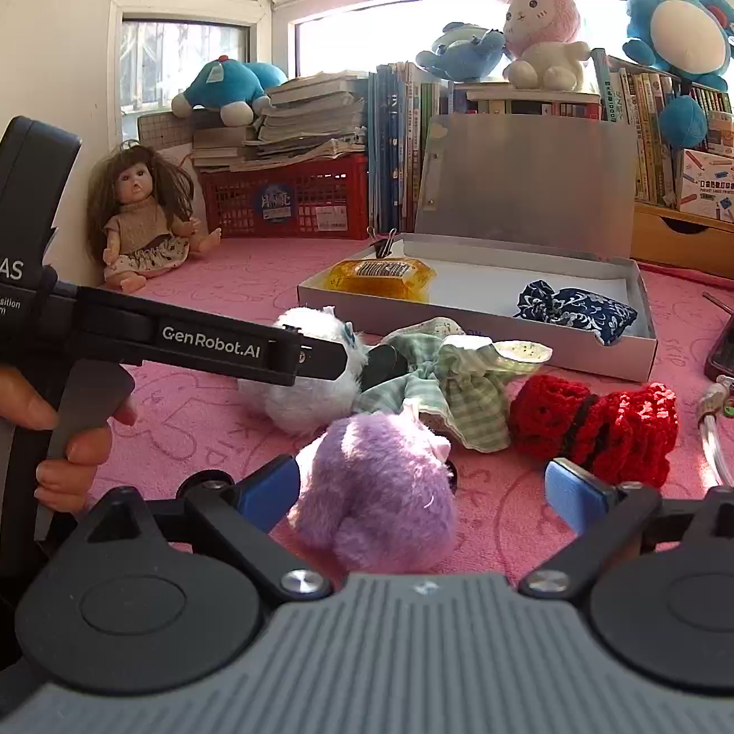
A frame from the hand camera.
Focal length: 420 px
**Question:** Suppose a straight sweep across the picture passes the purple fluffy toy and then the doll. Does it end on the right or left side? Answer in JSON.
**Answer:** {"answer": "left"}

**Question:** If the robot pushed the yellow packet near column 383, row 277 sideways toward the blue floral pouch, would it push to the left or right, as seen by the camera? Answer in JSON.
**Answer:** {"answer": "right"}

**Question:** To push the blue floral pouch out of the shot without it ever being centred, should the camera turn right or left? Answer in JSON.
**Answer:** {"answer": "left"}

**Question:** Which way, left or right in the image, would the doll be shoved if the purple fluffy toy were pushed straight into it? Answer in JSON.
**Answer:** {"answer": "left"}

